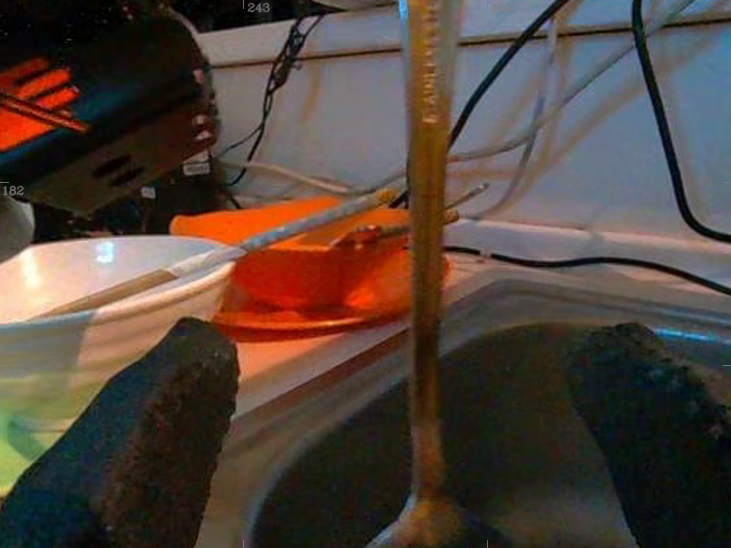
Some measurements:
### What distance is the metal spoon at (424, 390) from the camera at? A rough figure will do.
10 centimetres.

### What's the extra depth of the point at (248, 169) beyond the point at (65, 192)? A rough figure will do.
61 centimetres.

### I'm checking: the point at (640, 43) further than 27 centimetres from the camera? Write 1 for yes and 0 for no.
1

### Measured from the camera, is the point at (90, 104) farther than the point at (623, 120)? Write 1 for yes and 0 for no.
0

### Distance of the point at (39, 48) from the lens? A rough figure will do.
10 centimetres.

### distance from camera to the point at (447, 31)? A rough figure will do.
8 centimetres.

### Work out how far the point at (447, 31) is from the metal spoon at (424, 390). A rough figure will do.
6 centimetres.

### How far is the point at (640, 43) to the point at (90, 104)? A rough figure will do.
36 centimetres.

